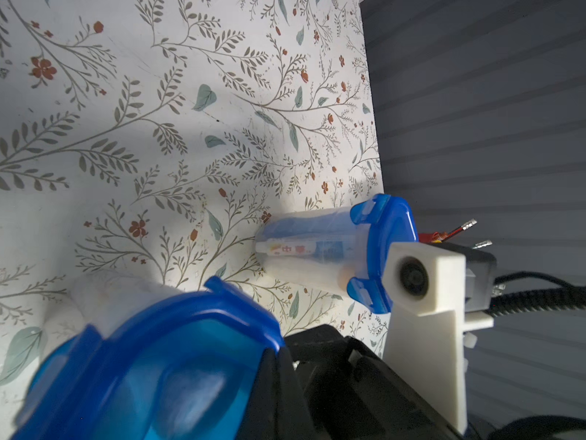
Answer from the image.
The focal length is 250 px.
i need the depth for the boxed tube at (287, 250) About 0.244 meters
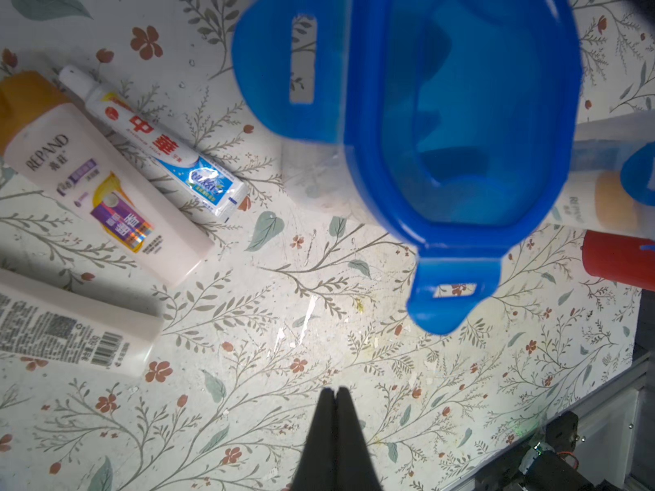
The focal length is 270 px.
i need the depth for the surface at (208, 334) About 0.207 meters
